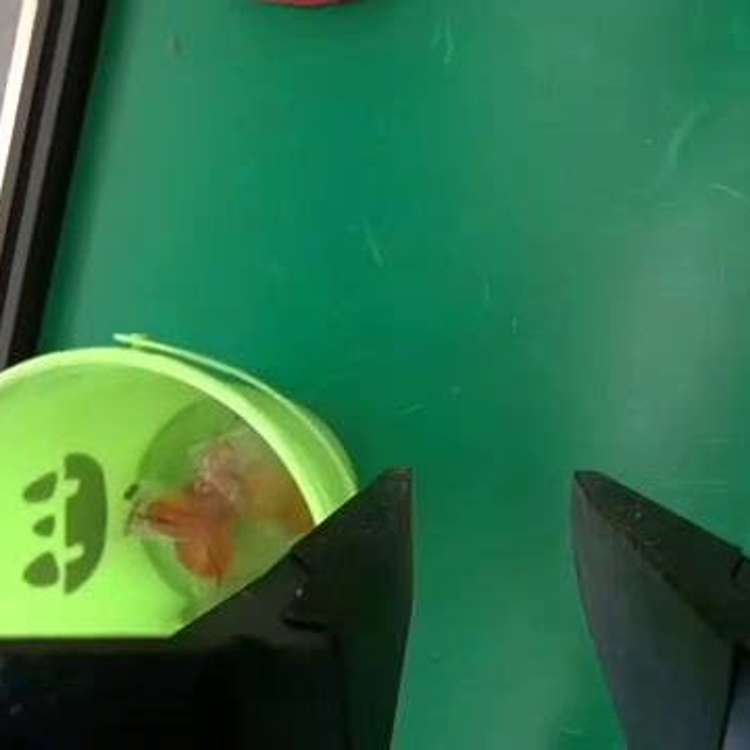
1. Sideways distance, fingertips to the lime-green cup at x=73, y=501? Use a full sentence.
Laterally, the lime-green cup at x=73, y=501 lies away from the gripper tips by 0.161 m left.
2. left or right of the gripper, the orange sweet at x=205, y=519? Use a full sentence.
The orange sweet at x=205, y=519 lies to the gripper's left.
3. Should the arm shift up or down, in the image from its camera, to be aimed at the lime-green cup at x=73, y=501? Use a full sentence.
In the camera picture, the jaws need to travel toward the lime-green cup at x=73, y=501 by going down.
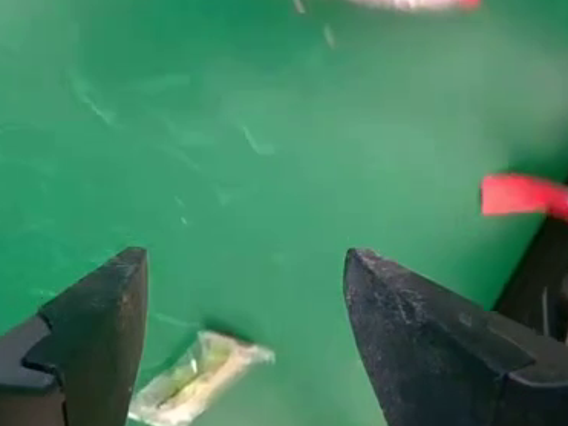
4. Sideways distance, fingertips to the red scrap at x=545, y=198? Use a full sentence.
Laterally, the red scrap at x=545, y=198 lies away from the gripper tips by 0.120 m right.
